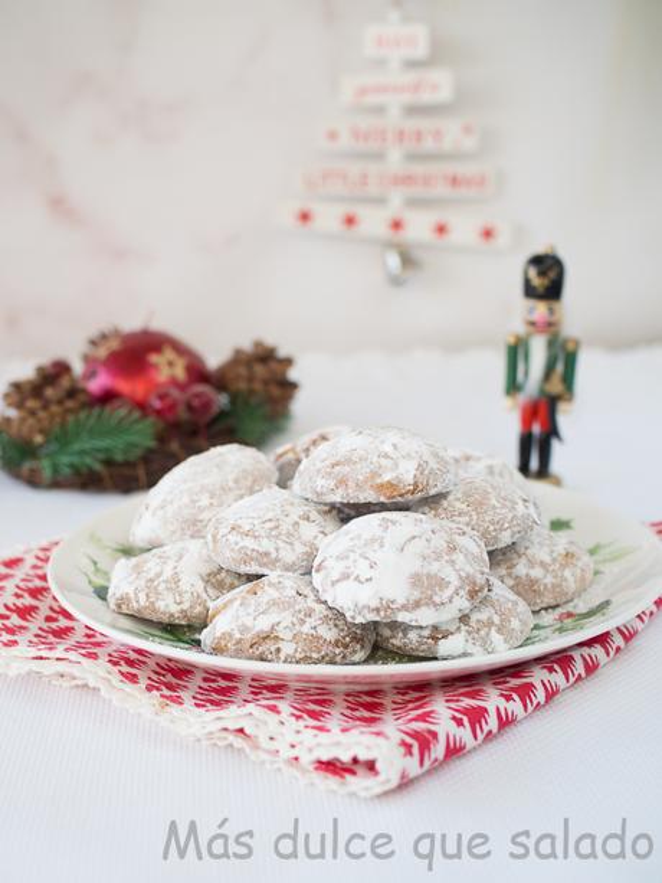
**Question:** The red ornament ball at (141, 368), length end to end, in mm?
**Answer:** 67 millimeters

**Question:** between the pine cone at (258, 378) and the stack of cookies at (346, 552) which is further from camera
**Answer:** the pine cone

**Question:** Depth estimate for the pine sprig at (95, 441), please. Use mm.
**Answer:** 825 millimeters

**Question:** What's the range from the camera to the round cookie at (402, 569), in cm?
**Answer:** 56.6 centimeters

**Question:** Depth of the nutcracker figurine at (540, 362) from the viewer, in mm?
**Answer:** 780 millimeters

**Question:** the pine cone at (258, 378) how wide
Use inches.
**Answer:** 1.7 inches

